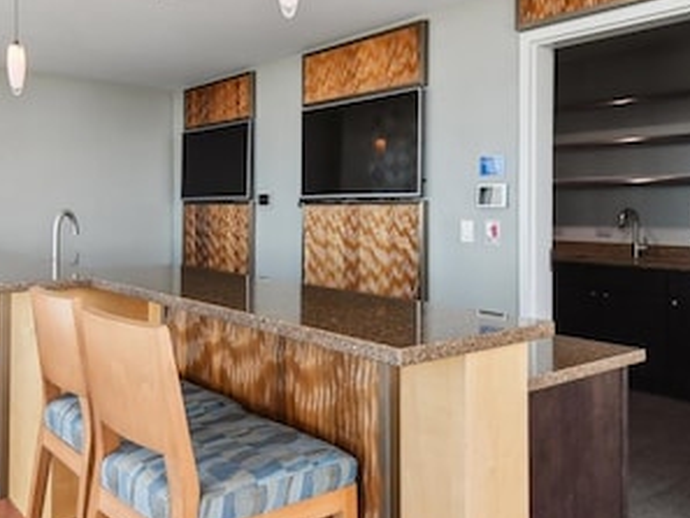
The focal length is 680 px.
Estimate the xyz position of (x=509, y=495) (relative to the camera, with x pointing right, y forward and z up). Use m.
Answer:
(0.32, 1.48, -0.47)

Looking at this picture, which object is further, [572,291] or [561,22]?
[572,291]

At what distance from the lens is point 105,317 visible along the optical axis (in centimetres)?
137

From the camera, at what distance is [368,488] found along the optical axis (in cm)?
160

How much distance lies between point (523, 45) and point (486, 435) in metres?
2.50

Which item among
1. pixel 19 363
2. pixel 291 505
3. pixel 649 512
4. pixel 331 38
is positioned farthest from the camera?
pixel 331 38

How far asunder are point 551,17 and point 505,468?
2.46 m

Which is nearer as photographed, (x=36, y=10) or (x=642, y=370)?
(x=36, y=10)

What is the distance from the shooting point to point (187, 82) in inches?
227

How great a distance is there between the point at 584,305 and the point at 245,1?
3.18 meters

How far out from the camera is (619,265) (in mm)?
4862

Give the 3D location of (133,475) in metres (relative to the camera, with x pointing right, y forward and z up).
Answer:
(-0.44, 1.40, -0.43)

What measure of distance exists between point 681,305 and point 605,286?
1.61 ft

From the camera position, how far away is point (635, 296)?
15.9 feet

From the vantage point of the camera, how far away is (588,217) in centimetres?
560

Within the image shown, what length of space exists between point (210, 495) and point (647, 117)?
479cm

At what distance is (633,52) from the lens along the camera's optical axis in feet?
17.1

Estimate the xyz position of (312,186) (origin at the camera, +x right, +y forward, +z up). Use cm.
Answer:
(-25, 475, 51)

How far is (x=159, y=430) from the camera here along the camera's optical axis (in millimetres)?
1278

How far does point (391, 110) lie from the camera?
4125 millimetres

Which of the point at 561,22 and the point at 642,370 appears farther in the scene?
the point at 642,370

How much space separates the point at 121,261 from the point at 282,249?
1.79m

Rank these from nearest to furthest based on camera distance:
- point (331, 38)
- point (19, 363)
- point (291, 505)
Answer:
point (291, 505) → point (19, 363) → point (331, 38)
